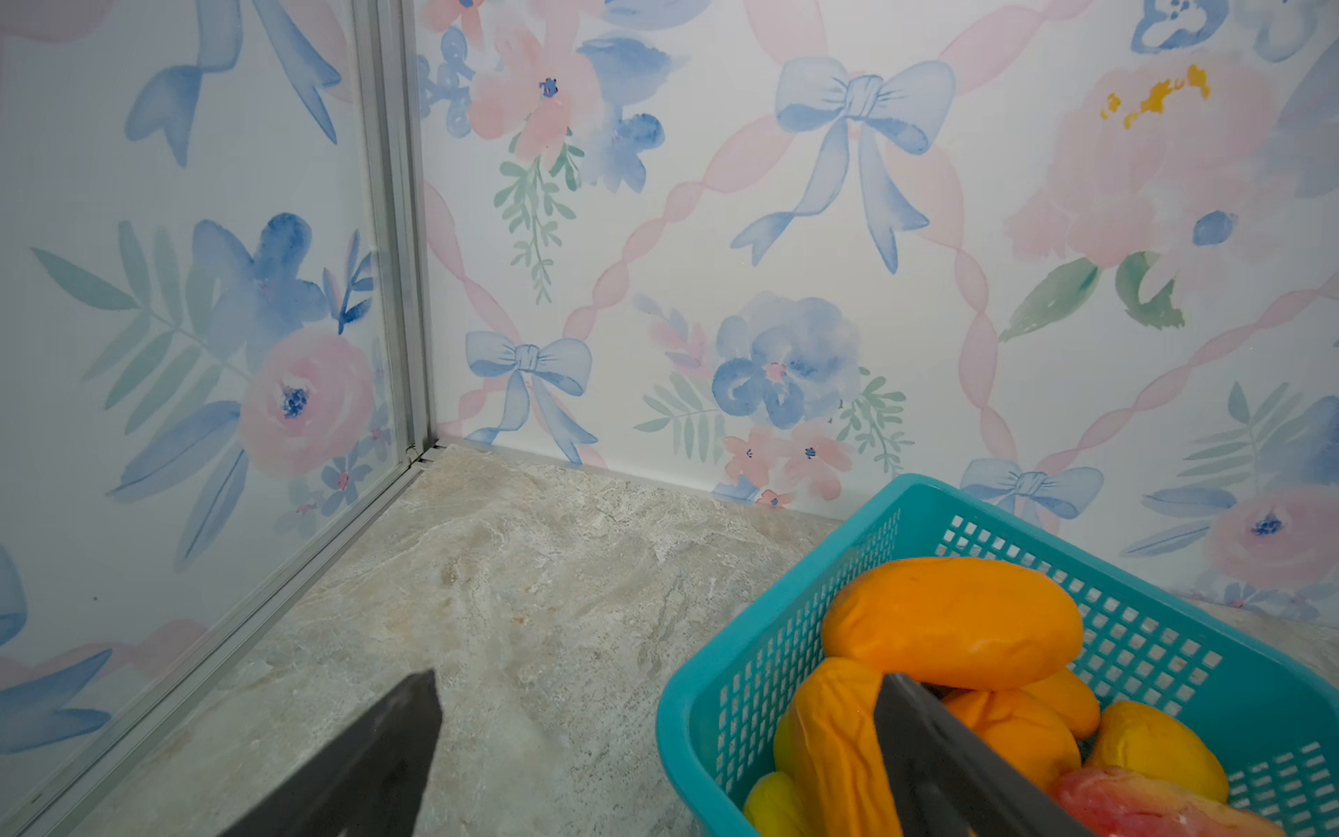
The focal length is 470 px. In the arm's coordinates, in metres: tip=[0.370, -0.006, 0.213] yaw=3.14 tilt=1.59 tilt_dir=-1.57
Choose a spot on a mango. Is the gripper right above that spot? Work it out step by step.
Mango: at (964, 623)
Spot straight below the gripper: below the picture
Gap right in the picture ≈ 0.193 m
Gap up in the picture ≈ 0.131 m
Picture right, in the arm's axes = (cos(yaw), sin(yaw)) = (cos(3.14), sin(3.14)) = (-1.000, 0.002)
Picture up, in the arm's axes = (-sin(yaw), cos(yaw)) = (-0.002, -1.000)
Move = gap right · picture right + gap up · picture up = 0.193 · (-1.000, 0.002) + 0.131 · (-0.002, -1.000) = (-0.193, -0.131) m
Target = tip + move = (0.370, -0.006) + (-0.193, -0.131) = (0.177, -0.137) m
Length of the move = √((-0.193)² + (-0.131)²) = 0.233 m
Lined up (within 0.02 m)? 0.233 ≥ 0.02, so no
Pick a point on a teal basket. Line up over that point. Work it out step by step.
Teal basket: at (1164, 658)
Spot straight below the gripper: below the picture
Gap right in the picture ≈ 0.372 m
Gap up in the picture ≈ 0.159 m
Picture right, in the arm's axes = (cos(yaw), sin(yaw)) = (cos(3.14), sin(3.14)) = (-1.000, 0.002)
Picture up, in the arm's axes = (-sin(yaw), cos(yaw)) = (-0.002, -1.000)
Move = gap right · picture right + gap up · picture up = 0.372 · (-1.000, 0.002) + 0.159 · (-0.002, -1.000) = (-0.372, -0.158) m
Target = tip + move = (0.370, -0.006) + (-0.372, -0.158) = (-0.002, -0.164) m
Length of the move = √((-0.372)² + (-0.158)²) = 0.404 m
Lined up to begin with (within 0.02 m)? 0.404 ≥ 0.02, so no
